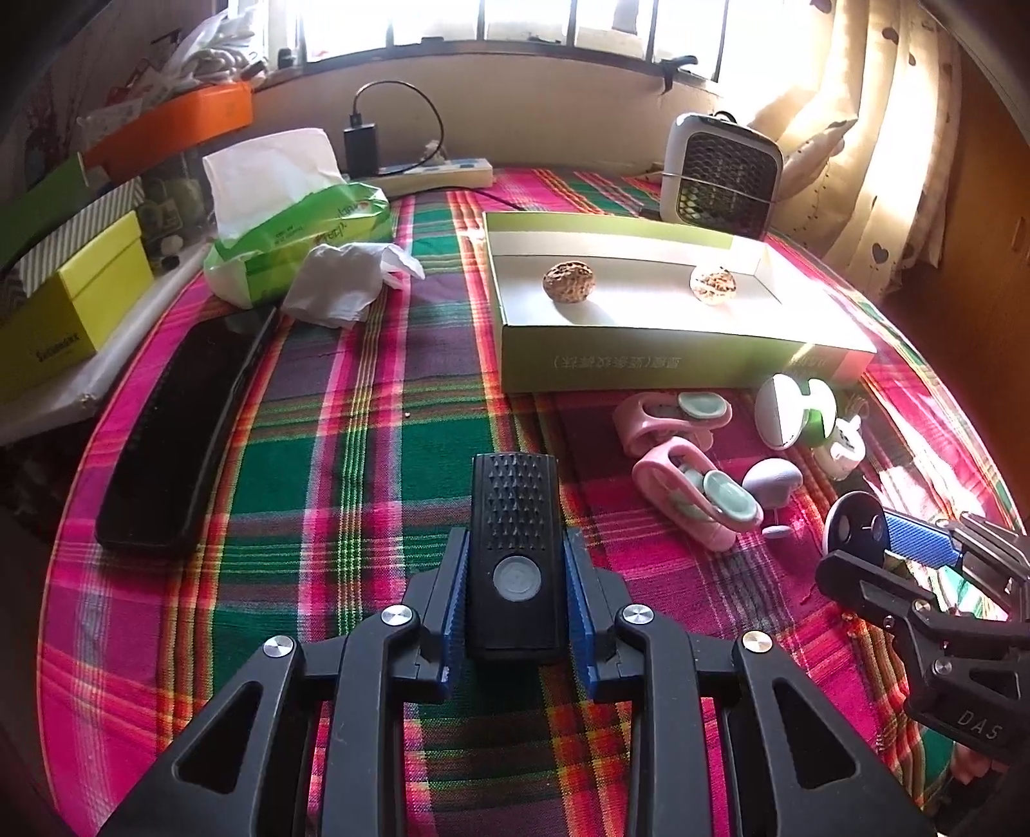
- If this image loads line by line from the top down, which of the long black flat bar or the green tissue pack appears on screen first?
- the green tissue pack
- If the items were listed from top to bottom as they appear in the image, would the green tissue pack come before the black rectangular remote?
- yes
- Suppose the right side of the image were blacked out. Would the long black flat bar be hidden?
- no
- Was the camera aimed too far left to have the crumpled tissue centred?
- no
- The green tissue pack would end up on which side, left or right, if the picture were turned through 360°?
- left
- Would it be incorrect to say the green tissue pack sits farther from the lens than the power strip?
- yes
